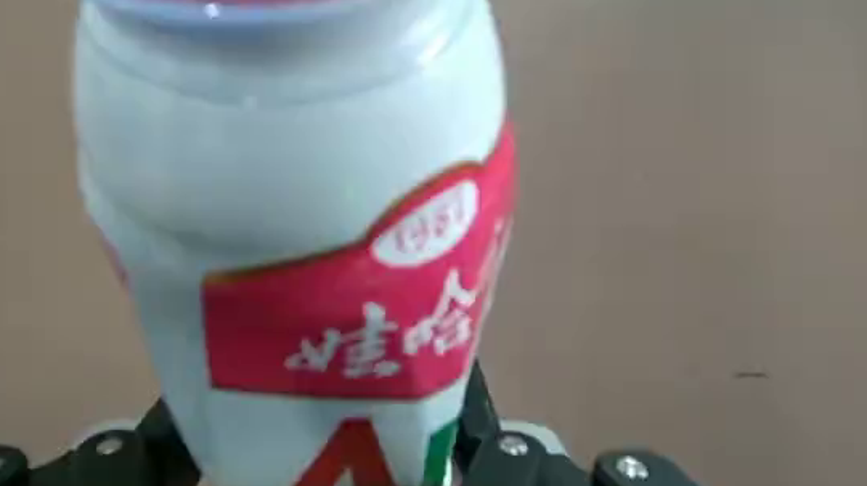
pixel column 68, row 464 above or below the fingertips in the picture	below
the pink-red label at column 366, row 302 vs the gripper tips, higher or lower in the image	higher
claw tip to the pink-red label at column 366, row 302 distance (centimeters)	10.0
